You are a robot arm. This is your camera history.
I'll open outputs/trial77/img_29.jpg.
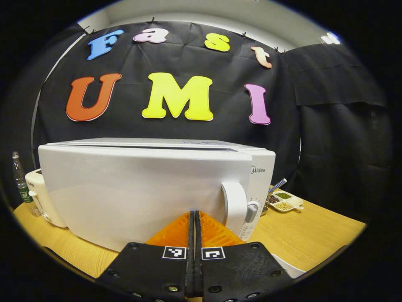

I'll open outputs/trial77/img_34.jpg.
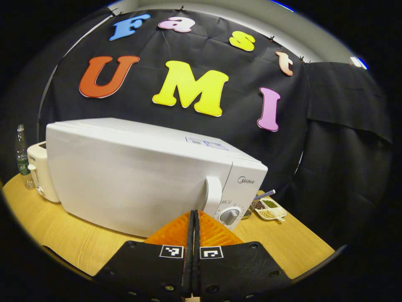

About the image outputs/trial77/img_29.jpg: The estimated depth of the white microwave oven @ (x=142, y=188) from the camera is 0.122 m.
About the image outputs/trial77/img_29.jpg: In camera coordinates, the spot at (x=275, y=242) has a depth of 0.207 m.
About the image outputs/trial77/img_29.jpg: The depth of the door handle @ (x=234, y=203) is 0.119 m.
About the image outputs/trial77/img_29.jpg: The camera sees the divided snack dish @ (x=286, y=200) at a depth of 0.387 m.
